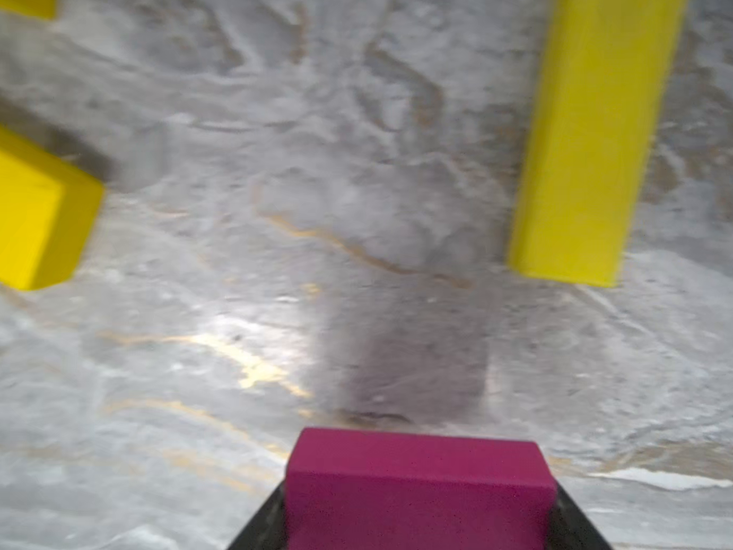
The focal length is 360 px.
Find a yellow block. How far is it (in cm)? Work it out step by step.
Position in the image: (616, 25)
Opposite edges: (534, 114), (651, 137)
Apparent span = √((651 − 534)² + (137 − 114)²) = 119 px
Real span ≈ 3.1 cm
Depth = focal length × real span / apparent span = 360 × 3.1 / 119 = 9.4 cm
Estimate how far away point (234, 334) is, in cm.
11.5
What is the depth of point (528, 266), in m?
0.101
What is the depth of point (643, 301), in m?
0.122
